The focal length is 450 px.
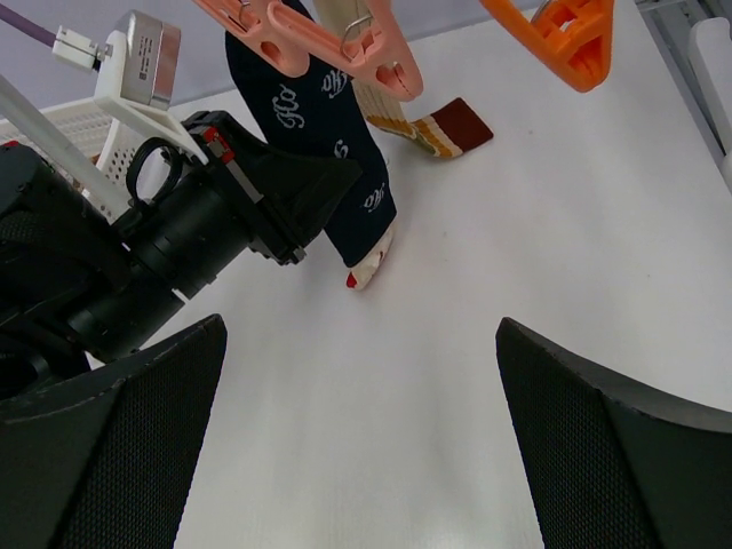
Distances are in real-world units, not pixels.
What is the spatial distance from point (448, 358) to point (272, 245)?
0.591ft

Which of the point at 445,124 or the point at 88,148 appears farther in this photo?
the point at 88,148

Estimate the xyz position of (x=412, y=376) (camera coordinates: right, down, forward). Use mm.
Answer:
(37, 85, 372)

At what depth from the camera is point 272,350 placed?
42.1 centimetres

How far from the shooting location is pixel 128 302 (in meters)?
0.237

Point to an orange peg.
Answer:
(561,40)

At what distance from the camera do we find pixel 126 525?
9.0 centimetres

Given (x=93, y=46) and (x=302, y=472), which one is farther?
(x=302, y=472)

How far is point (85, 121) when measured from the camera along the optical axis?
59.6 cm

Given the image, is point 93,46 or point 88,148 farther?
point 88,148

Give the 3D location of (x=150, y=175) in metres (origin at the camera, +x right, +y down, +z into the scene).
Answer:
(-0.276, -0.125, 0.564)

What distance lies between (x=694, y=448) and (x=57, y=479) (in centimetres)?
9.4

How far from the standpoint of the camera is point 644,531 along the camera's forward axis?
7.4cm

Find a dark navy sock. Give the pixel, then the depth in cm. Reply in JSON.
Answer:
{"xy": [315, 126], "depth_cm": 29.6}

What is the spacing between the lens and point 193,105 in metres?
0.654

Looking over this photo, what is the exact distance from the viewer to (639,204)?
387mm

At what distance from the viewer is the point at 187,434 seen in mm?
119

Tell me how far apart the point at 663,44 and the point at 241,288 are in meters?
0.513

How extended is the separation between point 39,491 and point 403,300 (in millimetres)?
350
